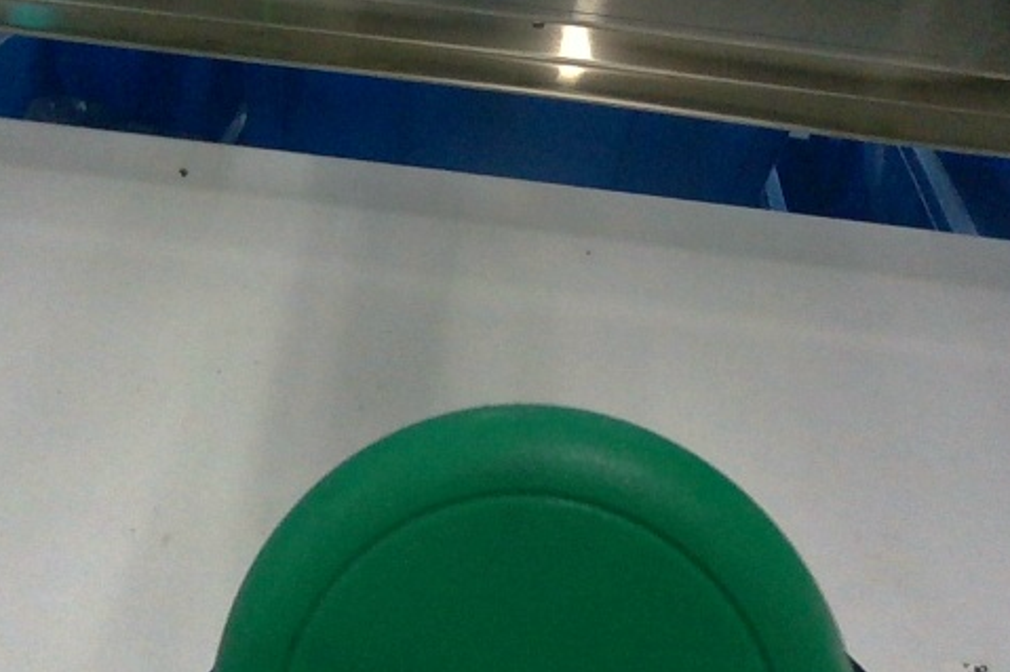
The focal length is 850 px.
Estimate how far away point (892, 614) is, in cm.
30.4
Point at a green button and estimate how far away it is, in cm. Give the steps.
Pixel: (536, 630)
Opposite edges: (230, 614), (831, 614)
Size in pixels = 831 - 230 = 601 px
Actual size ≈ 4.8 cm
Distance = focal length · actual size / size in pixels = 850 · 4.8 / 601 = 6.8 cm
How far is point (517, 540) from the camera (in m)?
0.064
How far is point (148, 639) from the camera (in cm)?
28.1
